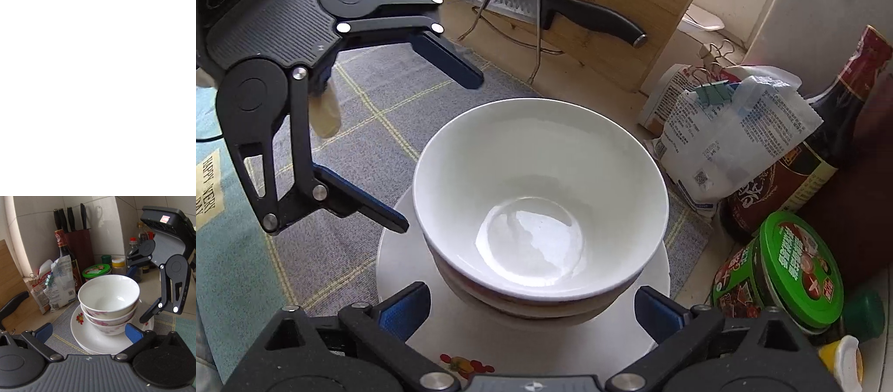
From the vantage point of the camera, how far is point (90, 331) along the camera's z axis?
0.239m

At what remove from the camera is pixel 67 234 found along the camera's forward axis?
1.116ft

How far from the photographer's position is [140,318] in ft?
0.612

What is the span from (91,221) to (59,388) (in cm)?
49.8

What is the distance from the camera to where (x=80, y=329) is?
0.232m

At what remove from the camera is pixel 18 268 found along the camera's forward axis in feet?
1.239

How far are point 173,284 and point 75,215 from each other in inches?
18.27

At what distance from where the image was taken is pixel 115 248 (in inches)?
16.48

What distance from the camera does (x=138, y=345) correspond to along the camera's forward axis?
0.072 metres

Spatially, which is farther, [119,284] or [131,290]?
[119,284]

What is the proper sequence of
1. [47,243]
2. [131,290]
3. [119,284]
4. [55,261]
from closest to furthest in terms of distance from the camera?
[131,290], [119,284], [55,261], [47,243]

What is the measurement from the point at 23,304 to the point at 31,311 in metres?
0.031

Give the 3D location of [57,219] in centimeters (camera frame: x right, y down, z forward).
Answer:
(-13.8, -26.9, 31.9)

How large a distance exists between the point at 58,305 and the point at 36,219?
13.35 inches

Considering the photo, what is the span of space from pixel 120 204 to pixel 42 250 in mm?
358

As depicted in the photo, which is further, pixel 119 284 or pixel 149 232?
pixel 149 232

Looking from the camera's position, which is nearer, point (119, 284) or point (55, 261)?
point (119, 284)

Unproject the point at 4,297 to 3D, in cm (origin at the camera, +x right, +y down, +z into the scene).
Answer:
(-23.8, 0.8, 21.3)

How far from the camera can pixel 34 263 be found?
34.9cm

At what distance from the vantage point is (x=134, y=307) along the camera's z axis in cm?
17.0

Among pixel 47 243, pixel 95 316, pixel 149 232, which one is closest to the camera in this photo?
pixel 95 316

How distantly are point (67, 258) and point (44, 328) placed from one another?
273 millimetres

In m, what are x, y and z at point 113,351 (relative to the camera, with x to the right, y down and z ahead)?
(0.029, 0.101, 0.178)
